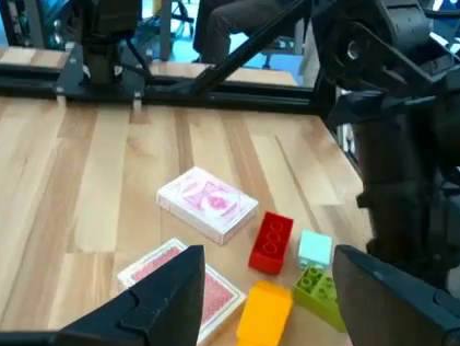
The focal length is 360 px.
Query: Wider than 1 cm? I mean the red brick @ [272, 241].
[A] Yes [B] No
Result: A
Query: From the camera's point of view, which is nearer: the red brick @ [272, 241] or the orange brick @ [262, 319]?
[A] the orange brick [B] the red brick
Result: A
Query: For this image, determine the depth of the green brick @ [317, 289].
[A] 31.6 cm [B] 49.8 cm [C] 20.0 cm [D] 78.6 cm
Result: A
